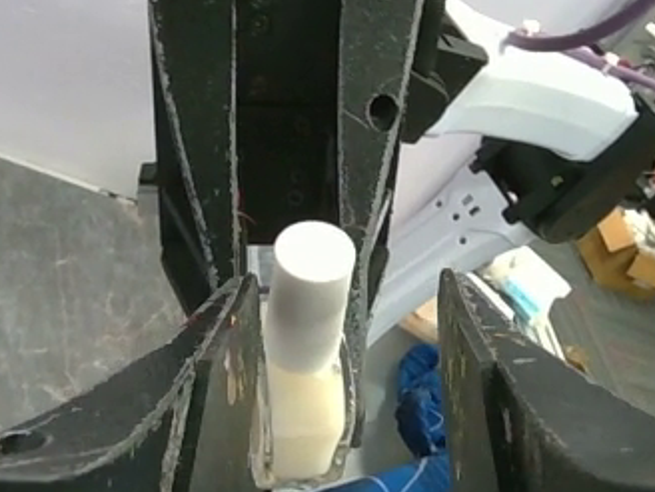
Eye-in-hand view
How far off is the spot at (622,379) from whoever took this picture?
Options: 290.5 cm | 518.4 cm | 924.8 cm
Answer: 290.5 cm
depth from camera for the spot at (324,3)
Options: 20.5 cm | 11.9 cm | 35.4 cm
Answer: 20.5 cm
How far is the spot at (256,109) located from the spot at (324,3)?
Options: 37.6 cm | 7.9 cm | 3.6 cm | 17.3 cm
Answer: 3.6 cm
Range to the spot at (58,455)?
Options: 15.1 cm | 7.2 cm | 31.7 cm
Answer: 7.2 cm
Depth reading at the spot at (32,257)?
Options: 72.3 cm | 39.2 cm
Answer: 72.3 cm
Find the depth of the spot at (208,215).
Options: 39.7 cm | 19.3 cm
Answer: 19.3 cm
So how far away from us is the spot at (332,207) in this picture?
Options: 11.7 cm | 38.3 cm | 21.2 cm | 69.2 cm
Answer: 21.2 cm
